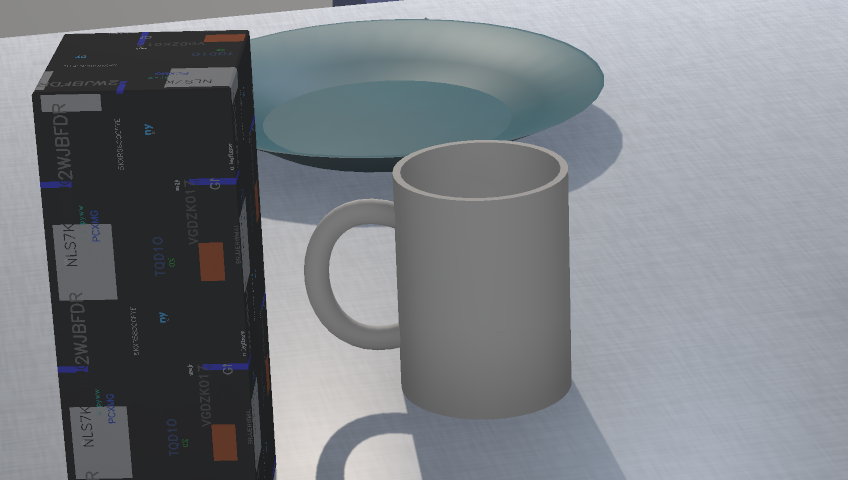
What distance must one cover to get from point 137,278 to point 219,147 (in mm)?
56

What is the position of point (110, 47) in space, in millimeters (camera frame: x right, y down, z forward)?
(-110, -67, 935)

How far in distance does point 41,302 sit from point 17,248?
6.8cm

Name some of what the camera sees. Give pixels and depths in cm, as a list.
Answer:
- plate (409, 89): 141.5 cm
- box (156, 256): 91.1 cm

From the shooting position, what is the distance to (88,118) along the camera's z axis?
35.17 inches

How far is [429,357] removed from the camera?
3.427 ft

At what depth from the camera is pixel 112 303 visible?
918mm

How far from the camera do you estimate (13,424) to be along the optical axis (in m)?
1.057

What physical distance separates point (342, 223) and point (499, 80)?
0.381 metres

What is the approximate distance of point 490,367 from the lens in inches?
40.84

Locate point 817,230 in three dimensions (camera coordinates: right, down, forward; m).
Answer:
(0.180, -0.004, 1.219)

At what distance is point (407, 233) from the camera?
1.034 m

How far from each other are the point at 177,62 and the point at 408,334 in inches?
7.30

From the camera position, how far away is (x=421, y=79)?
1429 mm

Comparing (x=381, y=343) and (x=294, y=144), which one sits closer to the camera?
(x=381, y=343)

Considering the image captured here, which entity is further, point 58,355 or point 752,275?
point 752,275

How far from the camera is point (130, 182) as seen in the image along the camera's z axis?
0.901 metres

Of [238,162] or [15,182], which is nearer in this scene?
[238,162]
